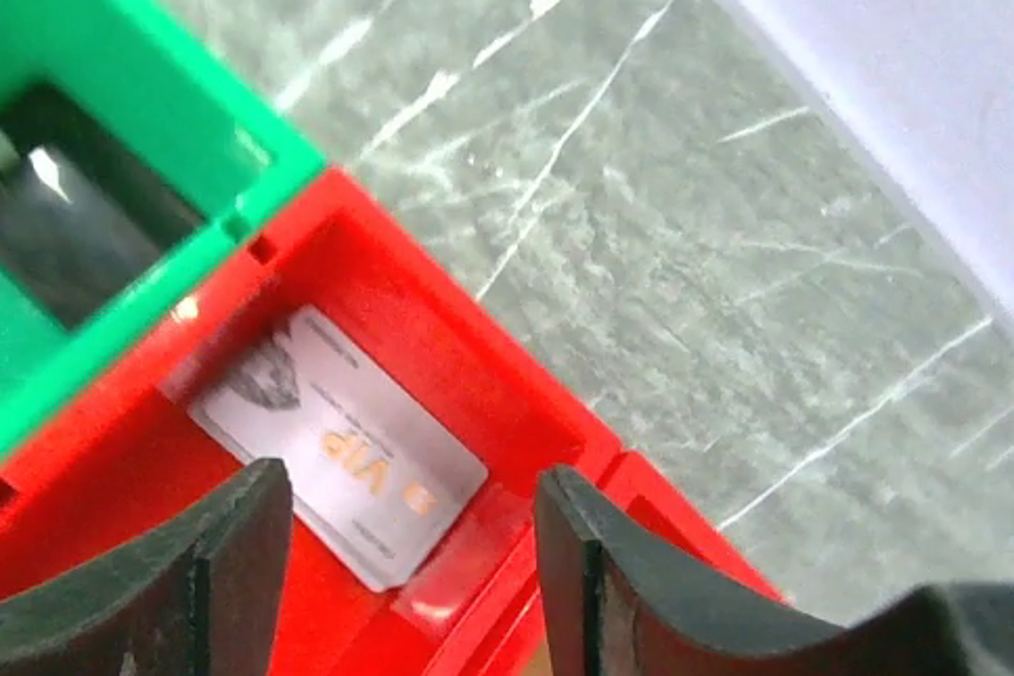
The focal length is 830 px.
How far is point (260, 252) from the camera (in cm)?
22.7
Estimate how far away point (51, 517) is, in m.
0.224
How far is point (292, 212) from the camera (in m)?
0.227
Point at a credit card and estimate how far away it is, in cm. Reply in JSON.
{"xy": [382, 478], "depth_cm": 29.0}
